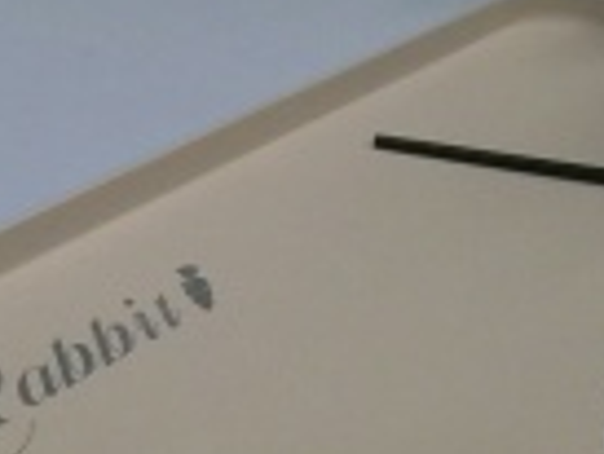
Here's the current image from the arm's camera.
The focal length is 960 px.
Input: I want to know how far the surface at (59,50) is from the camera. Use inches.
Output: ~15.7 in.
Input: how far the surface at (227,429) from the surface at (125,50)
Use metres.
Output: ~0.211 m.
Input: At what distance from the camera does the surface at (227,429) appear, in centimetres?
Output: ~24.5 cm.
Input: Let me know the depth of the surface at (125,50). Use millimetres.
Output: ~404 mm.
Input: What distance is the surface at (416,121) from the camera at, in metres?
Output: ~0.376 m.
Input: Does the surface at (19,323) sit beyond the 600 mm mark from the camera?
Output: No.
